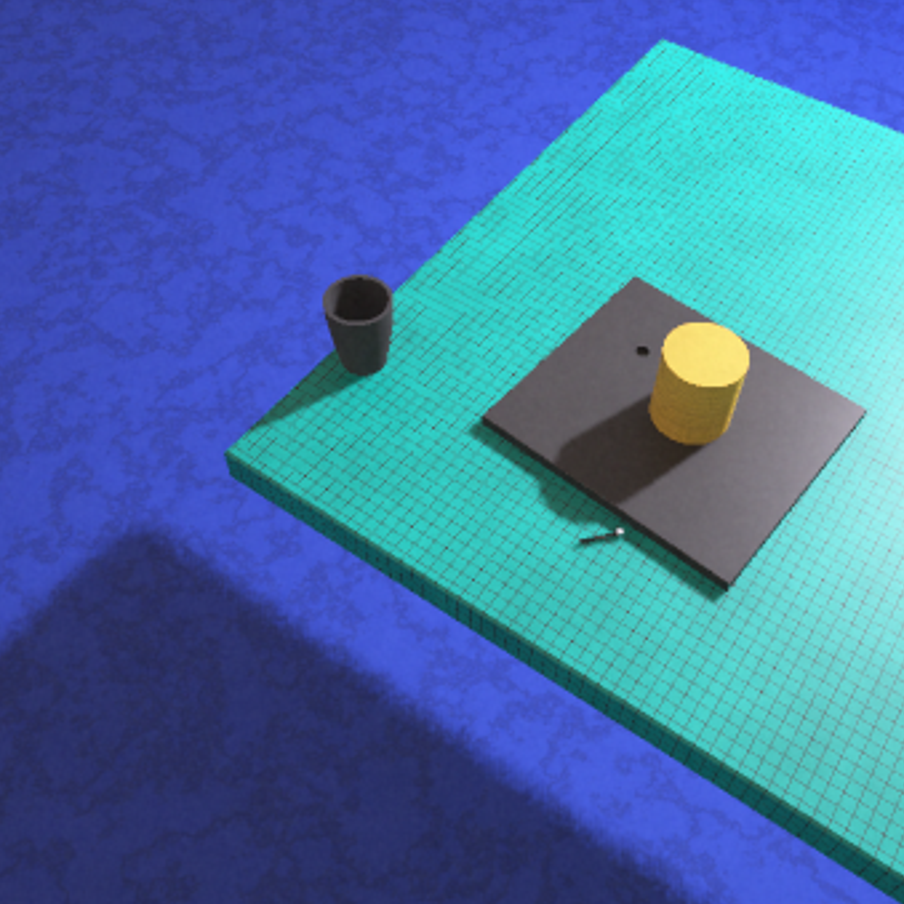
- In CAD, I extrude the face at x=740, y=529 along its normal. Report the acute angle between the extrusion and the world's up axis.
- 0°
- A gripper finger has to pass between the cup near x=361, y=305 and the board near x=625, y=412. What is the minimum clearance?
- 79mm
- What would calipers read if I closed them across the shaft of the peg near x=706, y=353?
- 53mm
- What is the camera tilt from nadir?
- 36°
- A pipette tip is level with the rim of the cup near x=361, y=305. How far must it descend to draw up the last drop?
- 54mm
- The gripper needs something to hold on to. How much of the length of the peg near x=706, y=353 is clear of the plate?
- 58mm
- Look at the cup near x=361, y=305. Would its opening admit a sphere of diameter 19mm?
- Yes
